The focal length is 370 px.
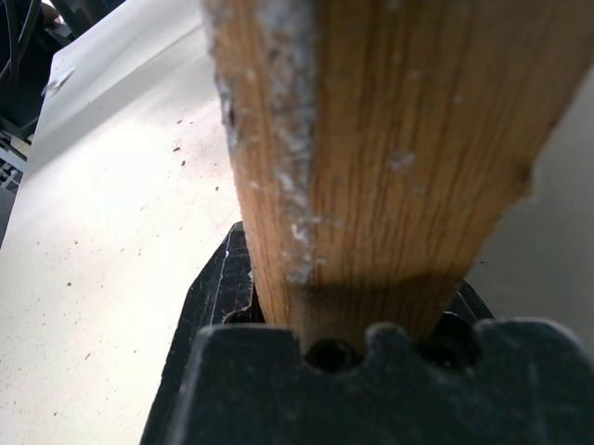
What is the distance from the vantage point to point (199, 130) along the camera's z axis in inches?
8.12

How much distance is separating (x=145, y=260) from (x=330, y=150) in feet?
0.437

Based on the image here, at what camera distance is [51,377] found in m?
0.147

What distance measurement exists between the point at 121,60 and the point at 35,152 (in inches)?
4.94

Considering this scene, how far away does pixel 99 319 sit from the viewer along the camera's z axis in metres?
0.154

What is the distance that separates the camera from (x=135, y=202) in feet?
0.639

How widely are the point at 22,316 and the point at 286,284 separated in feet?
0.614

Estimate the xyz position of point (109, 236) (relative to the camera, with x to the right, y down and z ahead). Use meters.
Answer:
(-0.094, 0.008, 0.188)

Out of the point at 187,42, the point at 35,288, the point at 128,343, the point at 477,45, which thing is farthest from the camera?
the point at 187,42

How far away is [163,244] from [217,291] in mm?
101

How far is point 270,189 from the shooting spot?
0.061 metres

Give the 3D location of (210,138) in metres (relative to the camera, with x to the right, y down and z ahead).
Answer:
(-0.044, -0.045, 0.195)

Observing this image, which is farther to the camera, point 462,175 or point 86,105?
point 86,105

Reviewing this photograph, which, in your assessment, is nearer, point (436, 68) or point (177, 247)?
point (436, 68)

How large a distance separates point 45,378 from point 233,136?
14.9 centimetres

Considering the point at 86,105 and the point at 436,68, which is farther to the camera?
the point at 86,105

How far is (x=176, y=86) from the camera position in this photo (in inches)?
10.19

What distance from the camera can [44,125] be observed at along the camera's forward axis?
0.376 metres

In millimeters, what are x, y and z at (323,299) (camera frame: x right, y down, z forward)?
(5, 13, 61)

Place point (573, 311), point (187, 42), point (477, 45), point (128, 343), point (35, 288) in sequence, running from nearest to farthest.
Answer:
point (477, 45)
point (573, 311)
point (128, 343)
point (35, 288)
point (187, 42)

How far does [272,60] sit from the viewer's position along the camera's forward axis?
45mm

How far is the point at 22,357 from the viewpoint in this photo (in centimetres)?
16.5

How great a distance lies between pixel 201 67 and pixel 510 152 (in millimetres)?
247
